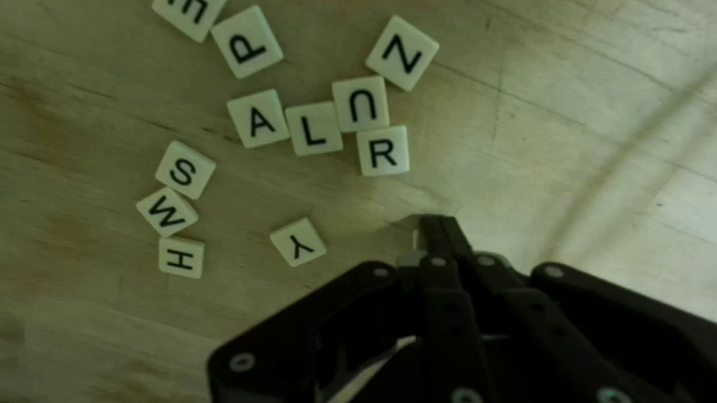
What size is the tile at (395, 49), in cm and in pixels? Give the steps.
Physical size ~ 1.9 cm
Edges: (378, 38), (425, 69)
Size in the image = sqrt((425 - 378)**2 + (69 - 38)**2) = 56 px
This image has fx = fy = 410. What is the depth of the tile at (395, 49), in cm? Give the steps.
Distance = focal length * physical size / size in the image = 410 * 1.9 / 56 = 13.9 cm
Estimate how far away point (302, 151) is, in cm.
15.7
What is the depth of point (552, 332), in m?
0.088
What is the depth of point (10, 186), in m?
0.174
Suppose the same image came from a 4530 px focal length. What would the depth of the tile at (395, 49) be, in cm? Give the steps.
Distance = focal length * physical size / size in the image = 4530 * 1.9 / 56 = 153.7 cm
